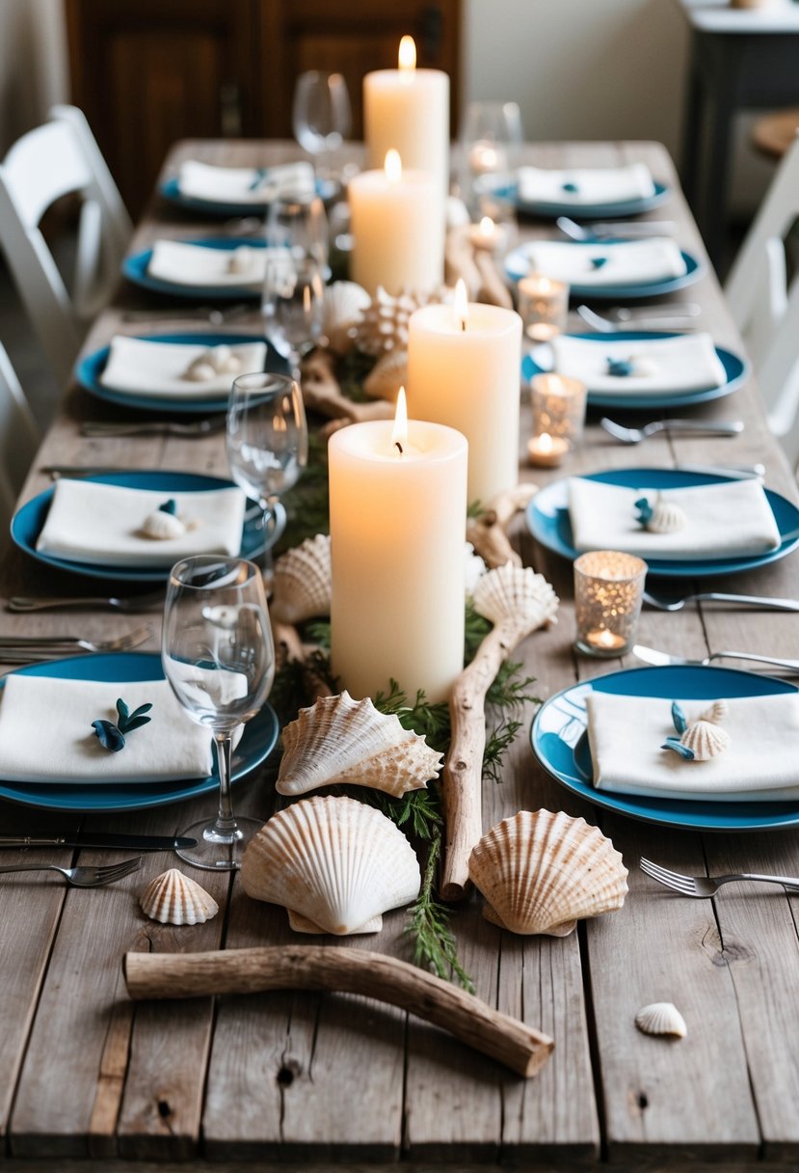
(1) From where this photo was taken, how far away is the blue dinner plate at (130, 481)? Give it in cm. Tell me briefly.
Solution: Estimated at 211 centimeters.
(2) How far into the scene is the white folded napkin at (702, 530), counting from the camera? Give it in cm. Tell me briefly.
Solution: Looks like 196 centimeters.
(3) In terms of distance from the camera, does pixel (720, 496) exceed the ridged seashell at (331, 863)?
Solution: yep
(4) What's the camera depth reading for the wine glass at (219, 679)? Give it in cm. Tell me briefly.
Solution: Estimated at 148 centimeters.
